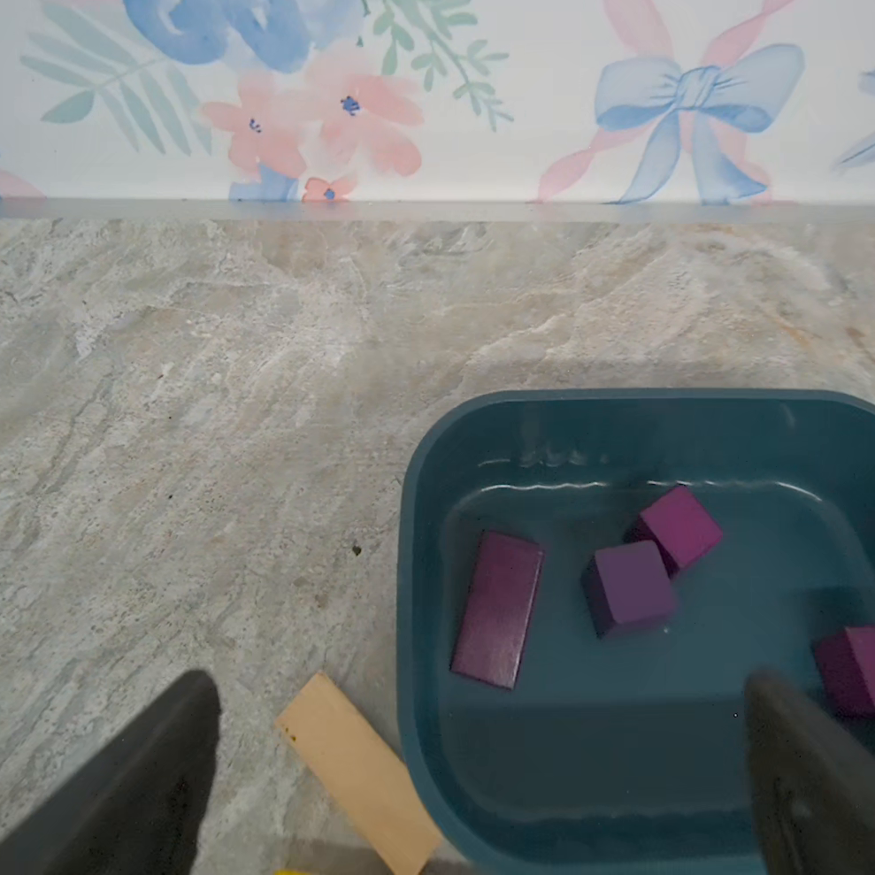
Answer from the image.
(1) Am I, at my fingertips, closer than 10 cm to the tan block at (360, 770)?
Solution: No.
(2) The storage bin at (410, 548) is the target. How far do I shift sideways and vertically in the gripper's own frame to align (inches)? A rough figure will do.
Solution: 1 in to the left; 3 in down.
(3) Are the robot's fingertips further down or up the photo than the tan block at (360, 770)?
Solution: Up.
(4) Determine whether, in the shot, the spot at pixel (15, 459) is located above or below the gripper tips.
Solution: Above.
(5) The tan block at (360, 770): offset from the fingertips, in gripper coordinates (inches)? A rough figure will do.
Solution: 2 in to the left; 6 in down; 3 in forward.
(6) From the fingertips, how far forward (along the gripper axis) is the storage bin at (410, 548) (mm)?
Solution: 105 mm.
